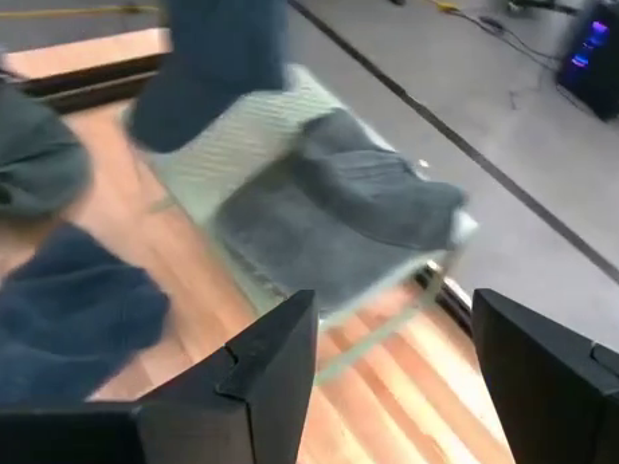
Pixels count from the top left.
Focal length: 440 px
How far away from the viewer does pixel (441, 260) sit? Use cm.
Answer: 50.0 cm
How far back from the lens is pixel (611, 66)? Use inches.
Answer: 89.0 in
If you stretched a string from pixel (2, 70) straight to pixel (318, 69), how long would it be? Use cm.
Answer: 190.5 cm
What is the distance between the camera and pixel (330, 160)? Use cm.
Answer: 37.9 cm
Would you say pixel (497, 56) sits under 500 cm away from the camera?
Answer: yes
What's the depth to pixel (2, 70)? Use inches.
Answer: 26.1 in
